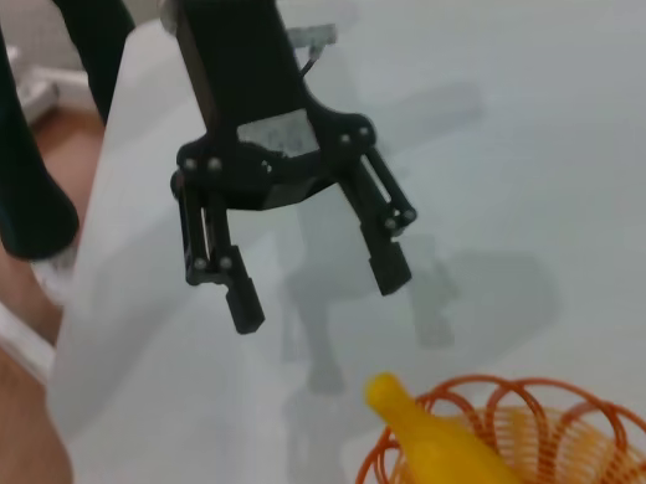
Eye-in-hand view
Input: Depth of the spot at (75,139) minus depth of the spot at (553,335)?
A) 1630 mm B) 861 mm
Output: A)
Input: Of the spot at (328,248) and the basket at (574,443), which has the smaller depth?
A) the basket at (574,443) B) the spot at (328,248)
Output: A)
Input: Which is closer: the spot at (287,273), the spot at (342,10)?
A) the spot at (342,10) B) the spot at (287,273)
Output: B)
